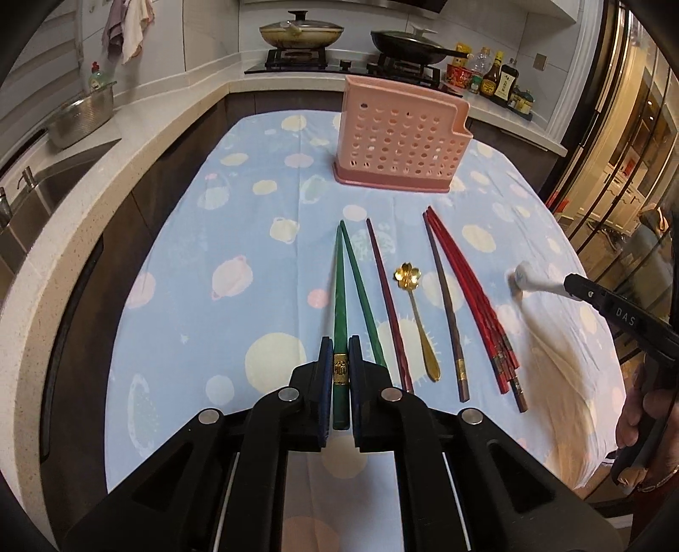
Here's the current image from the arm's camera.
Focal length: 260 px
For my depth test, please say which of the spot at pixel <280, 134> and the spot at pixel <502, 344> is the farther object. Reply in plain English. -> That would be the spot at pixel <280, 134>.
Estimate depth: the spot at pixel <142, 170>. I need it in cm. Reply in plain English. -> Looks like 30 centimeters.
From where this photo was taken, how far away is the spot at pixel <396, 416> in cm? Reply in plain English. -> About 7 centimeters.
